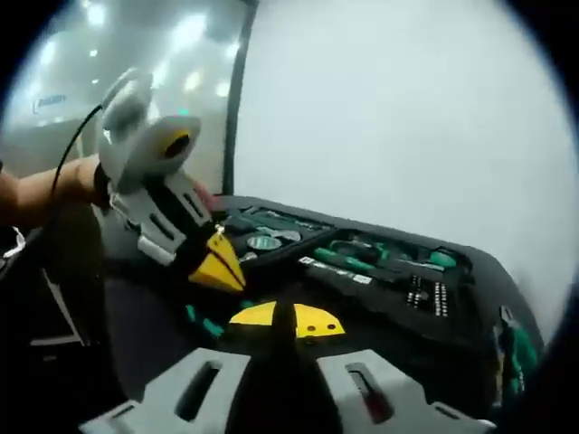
Query: Could you check which is nearer to the camera, the round tape measure at pixel (265, 242) or the spot at pixel (418, 282)?
Options: the spot at pixel (418, 282) | the round tape measure at pixel (265, 242)
Result: the spot at pixel (418, 282)
Query: Estimate the distance that separates the spot at pixel (336, 87) and the round tape measure at pixel (265, 242).
Options: 15.7 cm | 32.0 cm | 65.0 cm
Result: 65.0 cm
Query: From this vantage point, how far off is the spot at pixel (336, 87)?
Options: 27.2 cm | 59.4 cm
Result: 59.4 cm
Query: Pick the farther one: the spot at pixel (380, 169) or the spot at pixel (254, 122).
Options: the spot at pixel (380, 169) | the spot at pixel (254, 122)
Result: the spot at pixel (254, 122)
Query: Is it the case that the spot at pixel (235, 261) lies farther from the camera than the spot at pixel (325, 332)?
Options: No | Yes
Result: Yes
